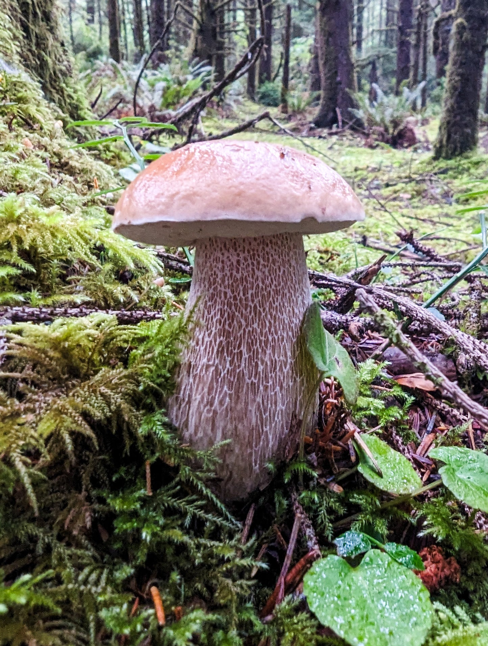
How wide is the mushroom stem at (246, 357) from the gripper's point of view? Roughly is fine. Tell me briefly.
6cm wide.
Which would need a longer box to fit in, the brown mushroom cap at (234, 196) or the mushroom stem at (246, 357)? Tell me briefly.
It'd be the mushroom stem.
Which has more distance from the camera: the brown mushroom cap at (234, 196) or the fallen branch at (284, 573)? Tell me briefly.
The fallen branch sits farther back.
Estimate how far from the lens the mushroom stem at (246, 357) is. Roughly is fine. Tell me briefly.
I'd estimate 24cm.
